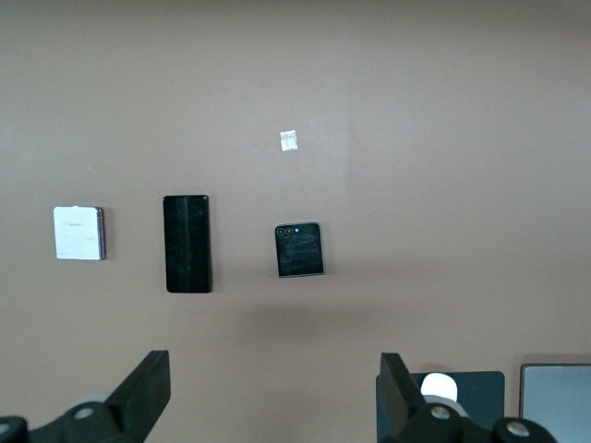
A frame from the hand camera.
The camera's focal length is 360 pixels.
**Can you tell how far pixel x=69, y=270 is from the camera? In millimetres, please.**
~593 mm

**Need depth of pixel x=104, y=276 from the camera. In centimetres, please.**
~59.1 cm

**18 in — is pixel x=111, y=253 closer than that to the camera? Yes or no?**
no

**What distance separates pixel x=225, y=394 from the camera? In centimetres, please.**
~60.3 cm

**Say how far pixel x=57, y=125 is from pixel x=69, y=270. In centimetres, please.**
~23.7 cm

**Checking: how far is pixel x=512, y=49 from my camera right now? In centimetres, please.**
~52.0 cm

